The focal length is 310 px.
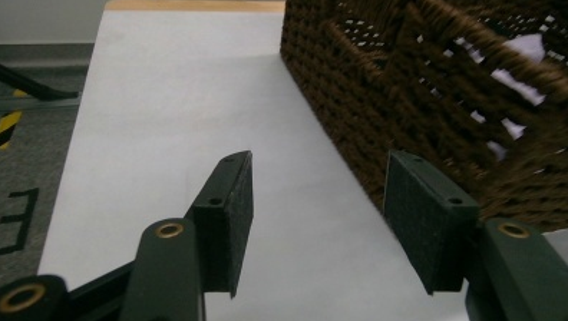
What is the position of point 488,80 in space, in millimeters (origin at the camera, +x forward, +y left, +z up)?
(131, -87, 34)

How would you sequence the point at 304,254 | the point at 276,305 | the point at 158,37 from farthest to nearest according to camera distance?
the point at 158,37
the point at 304,254
the point at 276,305

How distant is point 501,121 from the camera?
129 millimetres

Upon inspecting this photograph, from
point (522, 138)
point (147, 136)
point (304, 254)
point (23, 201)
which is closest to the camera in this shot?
point (522, 138)

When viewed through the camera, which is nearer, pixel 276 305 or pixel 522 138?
pixel 522 138

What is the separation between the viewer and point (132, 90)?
0.858 ft

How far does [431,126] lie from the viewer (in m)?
0.158

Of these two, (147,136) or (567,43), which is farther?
(567,43)

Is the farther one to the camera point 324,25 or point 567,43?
point 567,43

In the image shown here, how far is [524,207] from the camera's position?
160 millimetres

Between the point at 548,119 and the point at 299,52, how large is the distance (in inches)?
8.19

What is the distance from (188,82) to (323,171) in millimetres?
150

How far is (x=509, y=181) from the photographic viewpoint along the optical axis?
13.3 cm

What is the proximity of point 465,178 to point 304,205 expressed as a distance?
9.3cm

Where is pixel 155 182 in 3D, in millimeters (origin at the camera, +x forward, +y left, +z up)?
(198, 81, -14)

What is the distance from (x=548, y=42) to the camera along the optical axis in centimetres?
41.1

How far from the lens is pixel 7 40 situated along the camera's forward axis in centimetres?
125.3

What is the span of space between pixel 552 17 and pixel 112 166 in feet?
1.782

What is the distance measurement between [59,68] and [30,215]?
77.0cm

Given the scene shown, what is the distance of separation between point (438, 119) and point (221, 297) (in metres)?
0.139

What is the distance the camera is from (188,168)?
21.0 centimetres

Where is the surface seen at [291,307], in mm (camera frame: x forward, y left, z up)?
(155, -4, -73)

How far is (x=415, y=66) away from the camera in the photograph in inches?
6.36
